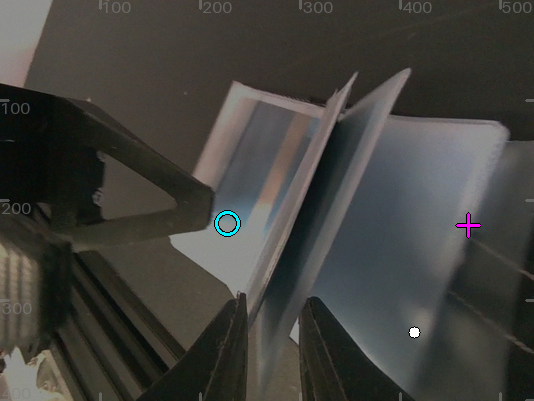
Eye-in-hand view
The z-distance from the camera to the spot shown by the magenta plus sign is 4.4in.
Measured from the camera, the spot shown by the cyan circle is 6.9in away.
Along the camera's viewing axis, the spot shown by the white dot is 4.5in out.
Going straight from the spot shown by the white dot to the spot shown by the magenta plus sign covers 1.6in.
